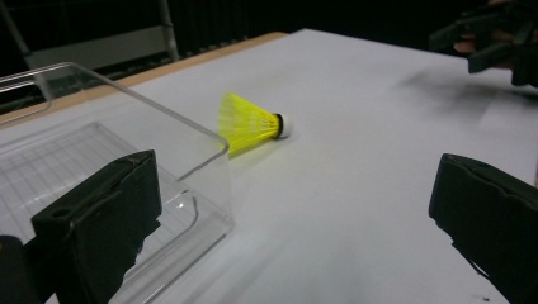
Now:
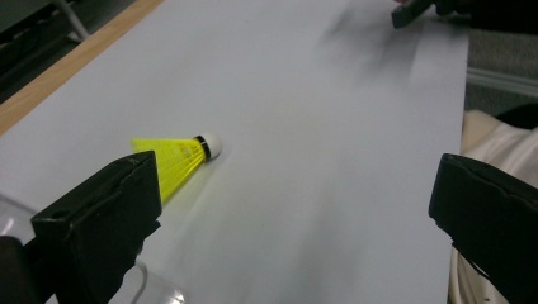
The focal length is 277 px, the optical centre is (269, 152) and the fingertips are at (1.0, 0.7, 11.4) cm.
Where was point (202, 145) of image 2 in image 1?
[279, 121]
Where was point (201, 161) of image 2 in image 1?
[271, 136]
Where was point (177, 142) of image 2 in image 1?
[261, 111]
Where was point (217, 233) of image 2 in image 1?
[273, 189]
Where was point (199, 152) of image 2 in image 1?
[274, 128]
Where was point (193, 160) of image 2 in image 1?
[267, 132]
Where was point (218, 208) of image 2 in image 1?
[278, 172]
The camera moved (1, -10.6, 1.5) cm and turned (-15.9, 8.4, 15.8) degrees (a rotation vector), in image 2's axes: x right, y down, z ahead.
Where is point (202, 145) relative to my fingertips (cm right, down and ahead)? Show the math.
Match in image 1: (279, 121)
Lens distortion: small
Without the rotation = (279, 121) rotated by (15.9, -8.4, -15.8) degrees = (217, 43)
Shift in y = 43 - 145 = -102 px
Pixels from centre = 43 - 152 = -109 px
Depth = (focal length * move down - pixels from centre * move ahead) / shift = (277 * (-10.6) - (-109) * 1.5) / (-102) = (-2936.2 - (-163.5)) / (-102) = -2772.7 / (-102) = 27.2 cm
Right of the camera = (x - centre x) * depth / focal length = (202 - 269) * 27.2 / 277 = -6.6 cm
Down from the camera = (y - centre y) * depth / focal length = (145 - 152) * 27.2 / 277 = -0.7 cm
From the fingertips = (right, down, depth) - fingertips = (-6.6, -0.7, 27.2) - (1.0, 0.7, 11.4) = (-7.6, -1.4, 15.8) cm
Is that point where the fingertips would close? no
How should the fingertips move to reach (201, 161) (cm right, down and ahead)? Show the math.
Match in image 1: (271, 136)
Lens distortion: small
Without the rotation = (271, 136) rotated by (15.9, -8.4, -15.8) degrees = (213, 62)
Shift in y = 62 - 161 = -99 px
Pixels from centre = 62 - 152 = -90 px
Depth = (focal length * move down - pixels from centre * move ahead) / shift = (277 * (-10.6) - (-90) * 1.5) / (-99) = (-2936.2 - (-135)) / (-99) = -2801.2 / (-99) = 28.3 cm
Right of the camera = (x - centre x) * depth / focal length = (201 - 269) * 28.3 / 277 = -6.9 cm
Down from the camera = (y - centre y) * depth / focal length = (161 - 152) * 28.3 / 277 = 0.9 cm
From the fingertips = (right, down, depth) - fingertips = (-6.9, 0.9, 28.3) - (1.0, 0.7, 11.4) = (-7.9, 0.2, 16.9) cm
Is that point where the fingertips would close? no
